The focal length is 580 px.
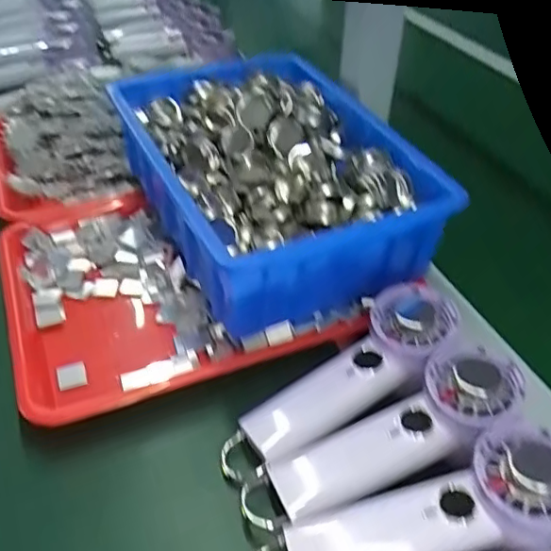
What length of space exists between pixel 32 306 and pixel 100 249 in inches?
3.18

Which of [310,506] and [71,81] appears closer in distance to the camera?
[310,506]

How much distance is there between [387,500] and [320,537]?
45mm

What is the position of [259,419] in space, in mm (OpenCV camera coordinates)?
(-10, 97, 391)

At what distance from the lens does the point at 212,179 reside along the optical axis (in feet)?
1.57

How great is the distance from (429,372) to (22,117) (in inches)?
20.29

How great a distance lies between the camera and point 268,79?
1.789ft

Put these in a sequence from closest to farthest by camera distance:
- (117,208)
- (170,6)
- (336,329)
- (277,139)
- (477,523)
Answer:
(477,523)
(336,329)
(277,139)
(117,208)
(170,6)

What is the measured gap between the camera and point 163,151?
18.88 inches

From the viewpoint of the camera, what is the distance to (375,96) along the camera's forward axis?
1.866ft

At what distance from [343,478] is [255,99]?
0.32m

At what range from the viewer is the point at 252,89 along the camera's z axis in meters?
0.53

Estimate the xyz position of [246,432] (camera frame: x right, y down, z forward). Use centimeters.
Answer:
(-1.9, 10.5, 38.7)

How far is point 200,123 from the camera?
0.50 m

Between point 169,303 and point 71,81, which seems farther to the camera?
point 71,81

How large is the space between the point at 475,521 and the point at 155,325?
0.28 meters

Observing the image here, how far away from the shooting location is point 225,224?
0.45m

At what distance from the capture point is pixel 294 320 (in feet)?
1.46

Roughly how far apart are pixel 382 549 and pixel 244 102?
1.193ft

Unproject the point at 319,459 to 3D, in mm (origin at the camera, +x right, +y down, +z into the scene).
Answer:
(28, 117, 369)

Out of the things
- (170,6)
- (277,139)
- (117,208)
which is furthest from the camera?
(170,6)

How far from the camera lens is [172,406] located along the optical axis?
41.4 centimetres
